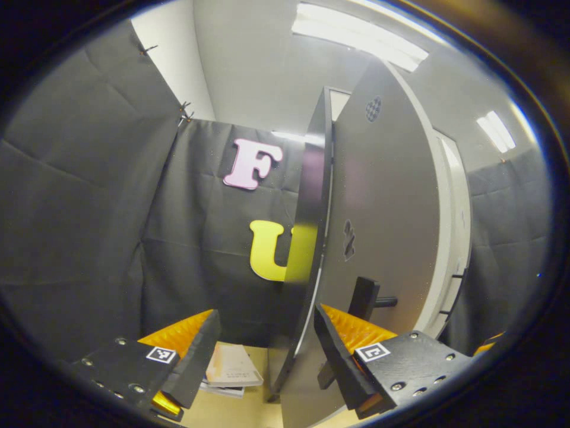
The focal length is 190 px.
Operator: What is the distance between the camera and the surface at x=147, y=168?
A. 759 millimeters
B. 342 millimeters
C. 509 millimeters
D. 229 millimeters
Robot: A
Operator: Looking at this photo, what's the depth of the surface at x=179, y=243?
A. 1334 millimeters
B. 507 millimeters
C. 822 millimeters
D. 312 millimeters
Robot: C
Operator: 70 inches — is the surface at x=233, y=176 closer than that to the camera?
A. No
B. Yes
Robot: B
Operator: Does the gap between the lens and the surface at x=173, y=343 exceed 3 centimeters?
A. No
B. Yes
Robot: B
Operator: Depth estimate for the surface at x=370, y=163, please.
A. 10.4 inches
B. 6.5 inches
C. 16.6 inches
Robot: A
